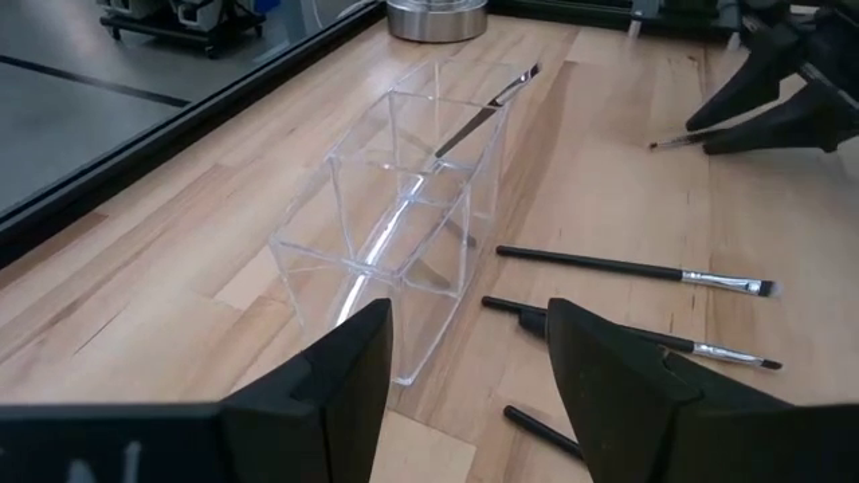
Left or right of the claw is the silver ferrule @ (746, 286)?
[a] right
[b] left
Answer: a
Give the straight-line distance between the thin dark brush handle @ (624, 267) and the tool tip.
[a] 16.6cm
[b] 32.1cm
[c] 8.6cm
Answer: a
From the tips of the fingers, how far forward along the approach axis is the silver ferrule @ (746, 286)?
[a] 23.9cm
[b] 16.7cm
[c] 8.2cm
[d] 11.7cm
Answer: d
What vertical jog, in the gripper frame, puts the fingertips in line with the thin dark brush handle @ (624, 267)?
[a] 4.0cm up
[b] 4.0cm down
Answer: b
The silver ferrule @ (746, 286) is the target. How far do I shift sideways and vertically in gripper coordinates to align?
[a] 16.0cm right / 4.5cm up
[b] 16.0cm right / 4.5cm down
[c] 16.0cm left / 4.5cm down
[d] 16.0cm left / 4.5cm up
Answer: b
